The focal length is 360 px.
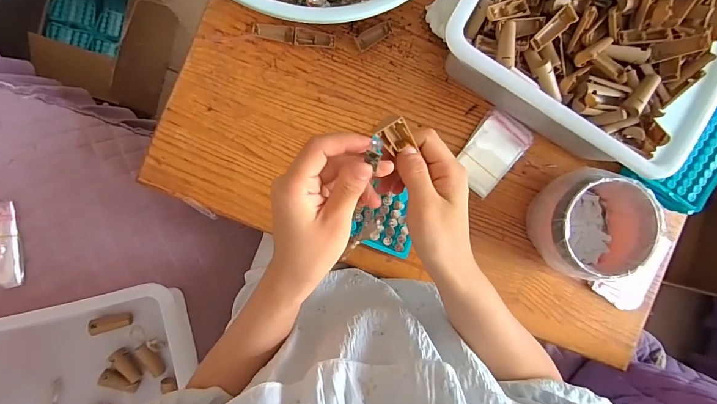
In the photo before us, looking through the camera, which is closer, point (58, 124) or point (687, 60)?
point (687, 60)

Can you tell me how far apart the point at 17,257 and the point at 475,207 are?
2.047ft

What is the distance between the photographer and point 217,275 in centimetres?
54.9

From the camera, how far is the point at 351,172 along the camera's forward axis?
23.2cm

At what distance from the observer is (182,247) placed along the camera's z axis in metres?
0.54

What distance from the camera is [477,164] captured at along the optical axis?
46.6cm

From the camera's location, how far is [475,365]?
0.29 metres

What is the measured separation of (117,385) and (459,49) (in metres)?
0.61

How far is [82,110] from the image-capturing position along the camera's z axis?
55.1cm

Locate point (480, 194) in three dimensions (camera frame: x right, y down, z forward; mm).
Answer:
(161, -10, 469)

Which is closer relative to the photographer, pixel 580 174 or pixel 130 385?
pixel 580 174

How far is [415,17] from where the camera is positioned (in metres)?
0.46

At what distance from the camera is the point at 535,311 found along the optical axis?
0.48 m

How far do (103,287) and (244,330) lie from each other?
1.177ft

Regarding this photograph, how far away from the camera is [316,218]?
0.24 meters

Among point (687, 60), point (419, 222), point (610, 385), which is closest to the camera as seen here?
point (419, 222)

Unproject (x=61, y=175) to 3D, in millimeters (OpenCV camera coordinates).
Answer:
(-419, -38, 512)

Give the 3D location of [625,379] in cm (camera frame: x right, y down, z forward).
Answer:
(36.6, 24.3, 48.7)

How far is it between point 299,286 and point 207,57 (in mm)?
336

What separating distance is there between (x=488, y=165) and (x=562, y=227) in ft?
0.39

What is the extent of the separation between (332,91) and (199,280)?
0.34 metres

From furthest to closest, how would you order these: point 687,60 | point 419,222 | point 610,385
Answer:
point 610,385
point 687,60
point 419,222
